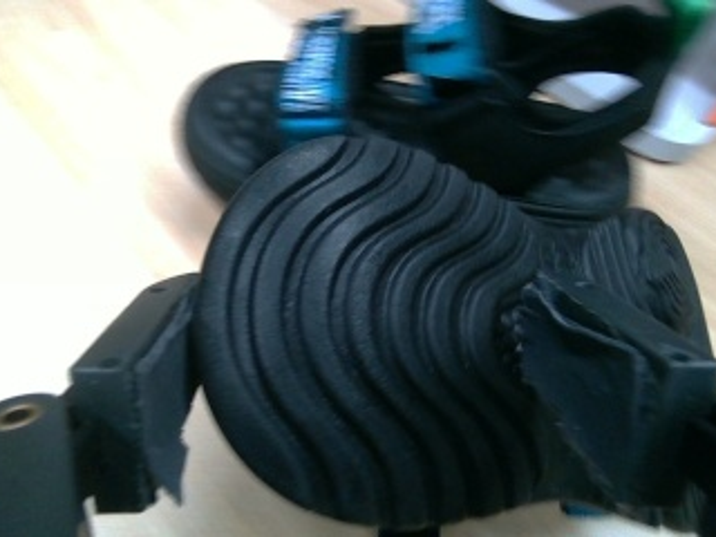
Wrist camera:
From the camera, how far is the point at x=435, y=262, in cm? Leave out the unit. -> 9.4
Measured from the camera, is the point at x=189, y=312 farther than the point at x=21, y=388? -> No
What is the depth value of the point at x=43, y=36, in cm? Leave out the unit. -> 23.6
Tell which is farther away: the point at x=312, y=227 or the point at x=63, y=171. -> point at x=63, y=171
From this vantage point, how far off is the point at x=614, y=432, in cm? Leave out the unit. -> 7.2
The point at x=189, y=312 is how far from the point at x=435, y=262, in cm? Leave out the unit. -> 4.7
